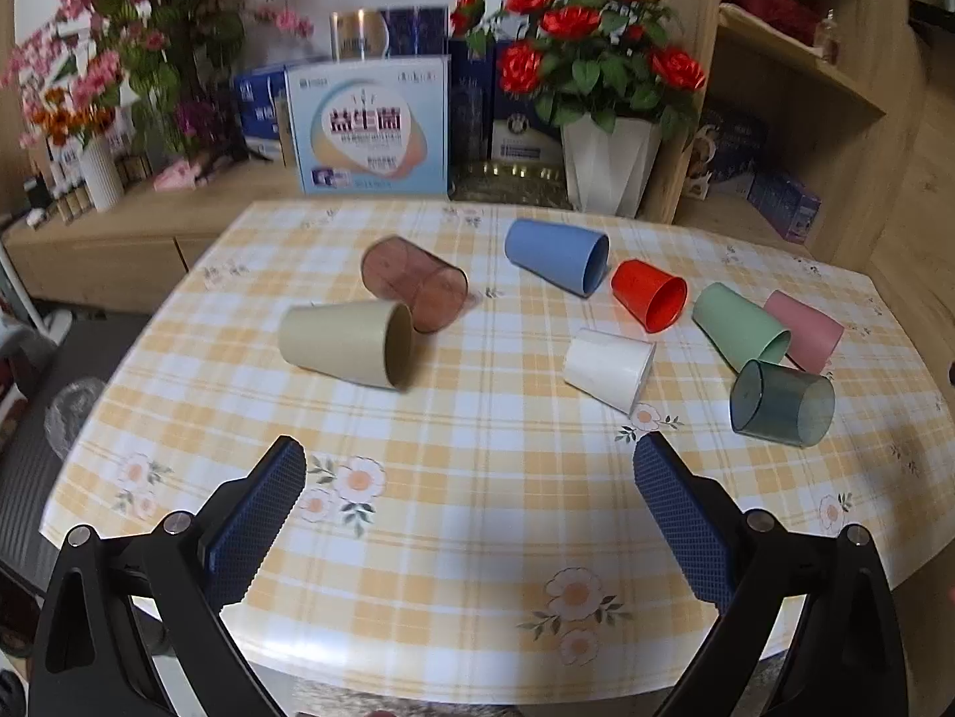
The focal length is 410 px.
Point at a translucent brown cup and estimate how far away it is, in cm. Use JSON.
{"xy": [414, 283], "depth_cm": 35.2}
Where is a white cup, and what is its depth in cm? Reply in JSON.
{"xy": [610, 368], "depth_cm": 30.2}
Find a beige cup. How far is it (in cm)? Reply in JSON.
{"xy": [348, 345], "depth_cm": 30.1}
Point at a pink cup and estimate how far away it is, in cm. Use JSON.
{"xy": [803, 329], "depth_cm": 34.0}
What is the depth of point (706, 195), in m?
0.764
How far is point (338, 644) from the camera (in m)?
0.183
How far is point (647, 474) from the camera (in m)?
0.103
